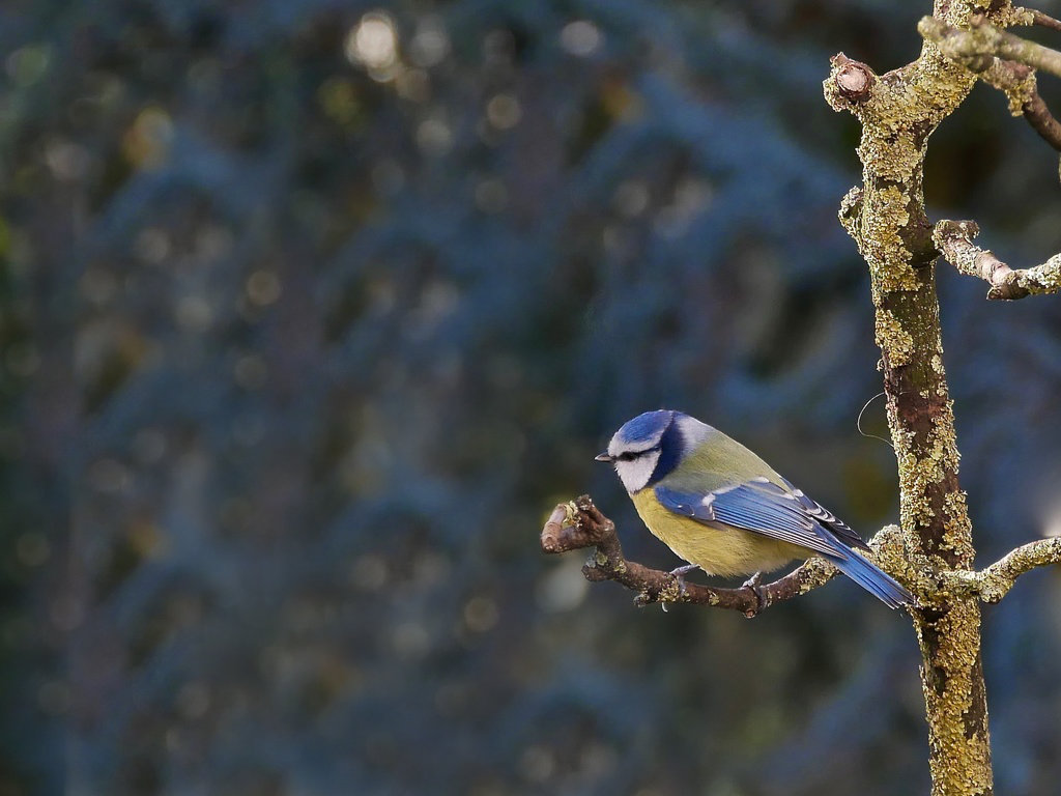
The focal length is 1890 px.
1. How much jaw opening does the bird require? Use millimetres. Digits only.
48
2. distance camera the bird
Use millimetres. Digits only.
592
3. Sanity check: how long is the bird really? Use millimetres. Digits only.
110
